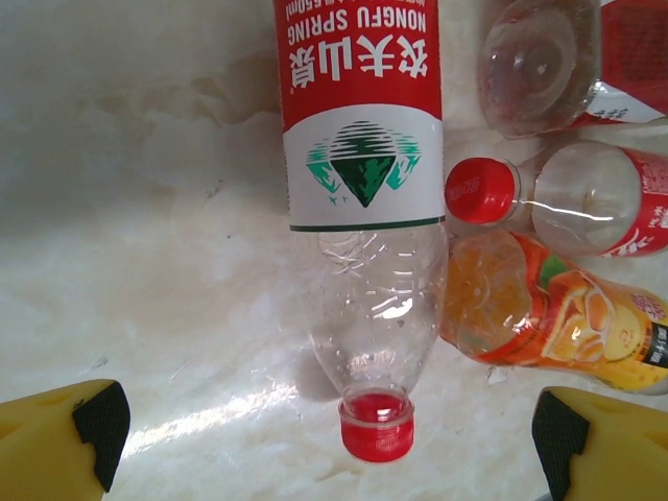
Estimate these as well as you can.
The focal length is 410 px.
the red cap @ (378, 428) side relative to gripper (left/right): Right
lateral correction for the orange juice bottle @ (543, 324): Right
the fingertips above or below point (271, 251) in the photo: Below
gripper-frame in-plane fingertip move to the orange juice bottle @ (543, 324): 9.0 cm right and 3.0 cm down
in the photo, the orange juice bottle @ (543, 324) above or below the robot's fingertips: Above
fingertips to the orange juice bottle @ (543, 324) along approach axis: 7.3 cm
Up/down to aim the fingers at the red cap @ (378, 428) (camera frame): Down
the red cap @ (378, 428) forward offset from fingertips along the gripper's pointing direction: 5.0 cm
